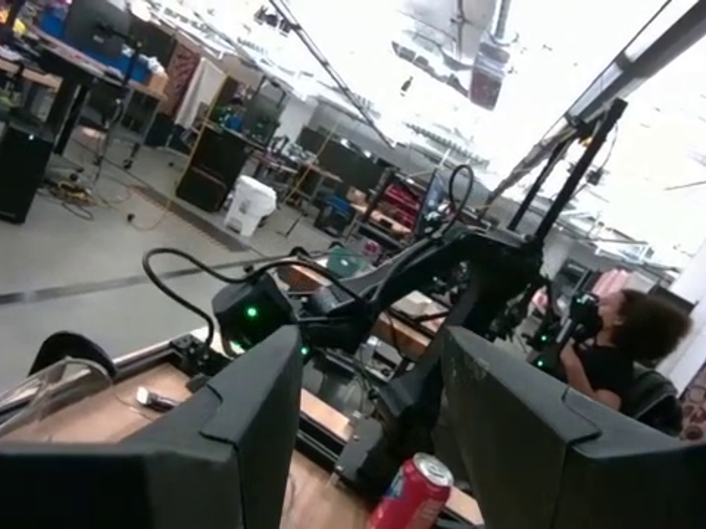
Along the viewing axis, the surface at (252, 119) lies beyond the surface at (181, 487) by eighteen feet.
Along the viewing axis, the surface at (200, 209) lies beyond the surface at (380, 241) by seven feet.
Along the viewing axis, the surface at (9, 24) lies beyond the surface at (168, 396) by eight feet.
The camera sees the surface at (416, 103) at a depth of seventeen feet.
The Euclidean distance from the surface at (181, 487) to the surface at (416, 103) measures eighteen feet.
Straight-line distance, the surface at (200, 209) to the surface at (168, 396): sixteen feet.
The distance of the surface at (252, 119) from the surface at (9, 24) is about eight feet.
